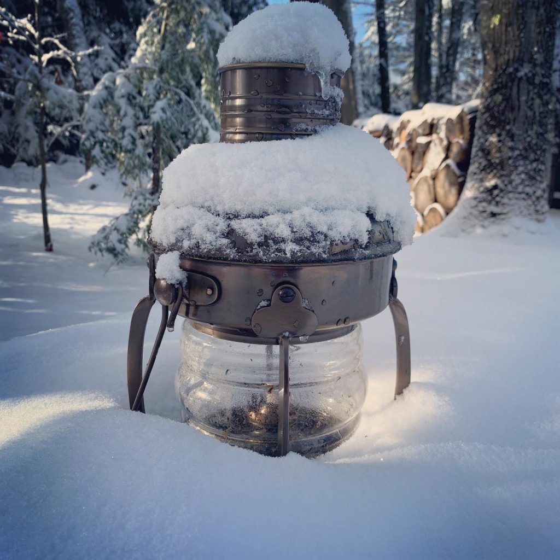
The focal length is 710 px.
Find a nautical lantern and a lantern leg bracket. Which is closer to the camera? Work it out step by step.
Nautical lantern: at (272, 261), depth ≈ 48.7 cm
Lantern leg bracket: at (400, 337), depth ≈ 59.5 cm
Depths: 48.7 < 59.5
Answer: nautical lantern
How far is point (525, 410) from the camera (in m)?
0.563
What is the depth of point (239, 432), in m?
0.558
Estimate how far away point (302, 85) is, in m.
0.519
